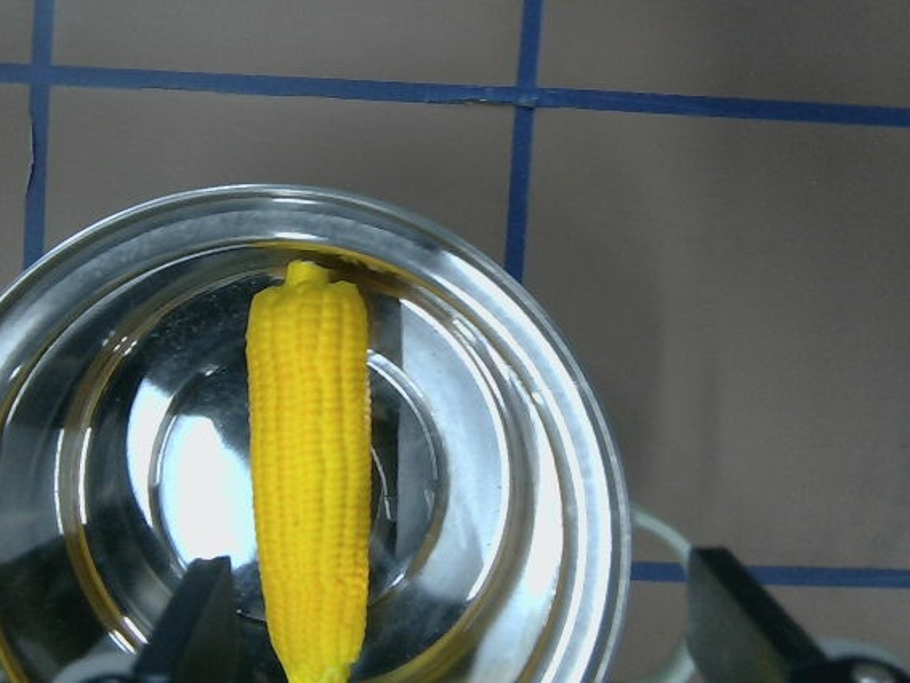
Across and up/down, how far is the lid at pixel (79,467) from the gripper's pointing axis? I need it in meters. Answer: left 0.147 meters, down 0.027 meters
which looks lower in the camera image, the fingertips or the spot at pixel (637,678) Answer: the spot at pixel (637,678)
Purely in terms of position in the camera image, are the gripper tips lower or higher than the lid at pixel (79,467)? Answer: lower
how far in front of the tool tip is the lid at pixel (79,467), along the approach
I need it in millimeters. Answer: approximately 146 millimeters
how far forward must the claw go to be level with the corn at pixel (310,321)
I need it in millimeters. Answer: approximately 122 millimeters
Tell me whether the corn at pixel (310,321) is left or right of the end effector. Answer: left
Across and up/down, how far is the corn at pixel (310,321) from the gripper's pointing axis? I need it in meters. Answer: left 0.047 meters, up 0.037 meters
